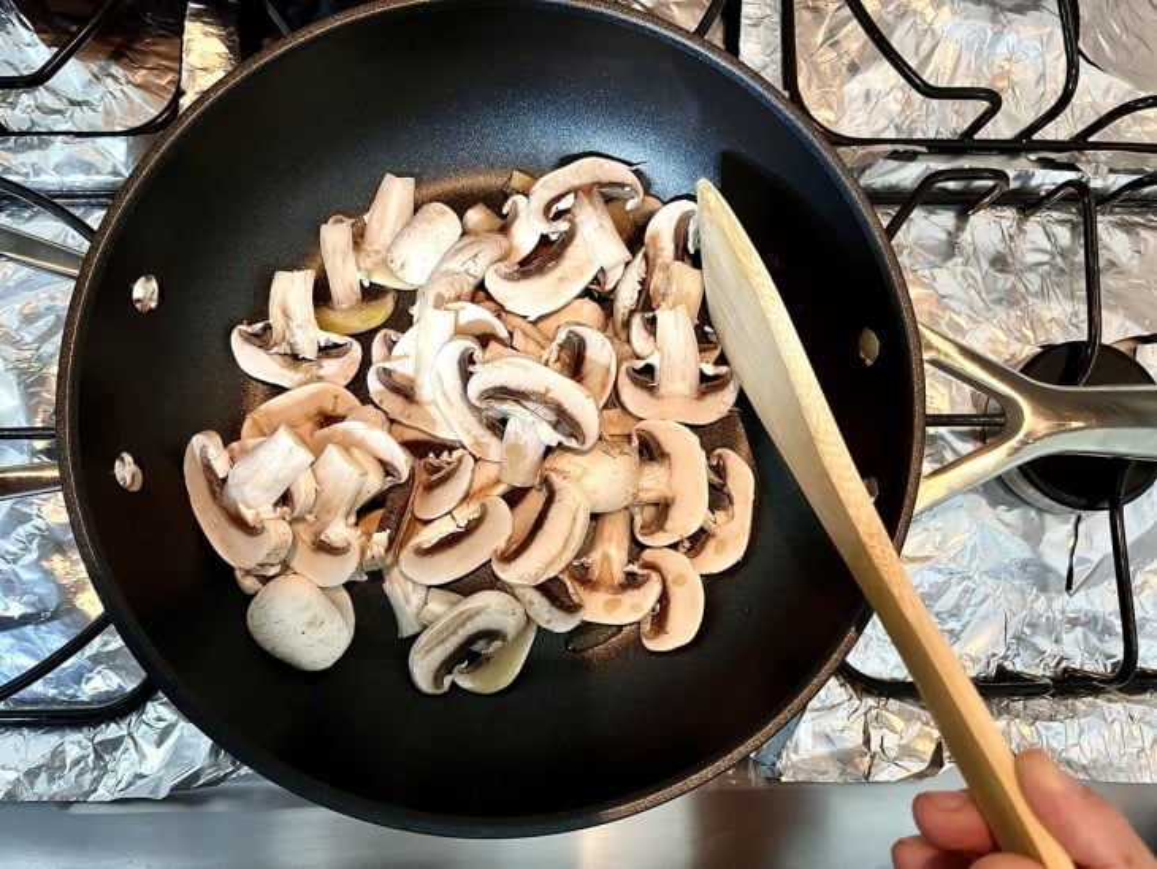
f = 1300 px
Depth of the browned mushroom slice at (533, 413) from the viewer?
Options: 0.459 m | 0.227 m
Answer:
0.459 m
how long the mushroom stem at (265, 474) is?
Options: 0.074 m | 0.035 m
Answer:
0.035 m
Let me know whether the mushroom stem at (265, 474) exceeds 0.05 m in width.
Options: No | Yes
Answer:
No
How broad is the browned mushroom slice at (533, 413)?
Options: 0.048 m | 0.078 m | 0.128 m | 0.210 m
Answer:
0.048 m
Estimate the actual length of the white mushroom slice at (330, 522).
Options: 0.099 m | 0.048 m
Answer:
0.048 m
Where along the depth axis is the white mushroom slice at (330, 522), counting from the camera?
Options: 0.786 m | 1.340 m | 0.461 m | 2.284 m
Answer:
0.461 m
